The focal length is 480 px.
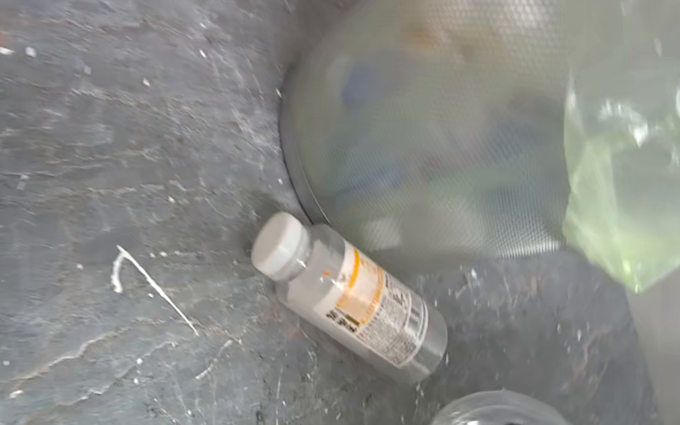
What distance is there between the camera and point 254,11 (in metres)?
0.405

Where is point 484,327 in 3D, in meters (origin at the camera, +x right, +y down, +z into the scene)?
(0.137, 0.103, 0.512)

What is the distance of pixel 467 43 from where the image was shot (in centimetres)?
27.4

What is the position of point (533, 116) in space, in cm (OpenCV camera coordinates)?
(9.5, -4.6, 26.2)

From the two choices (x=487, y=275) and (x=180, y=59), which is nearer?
(x=180, y=59)

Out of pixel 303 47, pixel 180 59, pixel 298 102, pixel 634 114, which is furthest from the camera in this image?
pixel 303 47

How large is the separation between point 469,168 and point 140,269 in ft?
0.657

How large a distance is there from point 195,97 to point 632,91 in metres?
0.256

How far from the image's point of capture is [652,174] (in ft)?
0.776

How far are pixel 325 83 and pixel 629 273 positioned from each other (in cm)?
21.0

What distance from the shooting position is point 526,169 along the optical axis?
0.277 metres

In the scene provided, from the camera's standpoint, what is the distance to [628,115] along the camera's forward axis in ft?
0.717

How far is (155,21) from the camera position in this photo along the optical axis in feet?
1.083

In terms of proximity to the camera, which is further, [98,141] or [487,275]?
[487,275]

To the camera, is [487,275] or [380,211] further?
[487,275]

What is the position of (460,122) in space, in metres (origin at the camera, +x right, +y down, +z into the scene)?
(0.065, -0.049, 0.285)

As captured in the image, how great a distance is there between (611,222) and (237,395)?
0.225 meters

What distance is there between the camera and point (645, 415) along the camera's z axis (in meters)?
0.709

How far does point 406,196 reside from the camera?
0.327m

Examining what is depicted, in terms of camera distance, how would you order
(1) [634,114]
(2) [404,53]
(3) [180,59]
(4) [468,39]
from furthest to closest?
(3) [180,59]
(2) [404,53]
(4) [468,39]
(1) [634,114]

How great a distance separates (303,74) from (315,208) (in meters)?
0.100

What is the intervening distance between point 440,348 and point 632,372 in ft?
1.607

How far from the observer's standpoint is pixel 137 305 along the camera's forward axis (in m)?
0.270
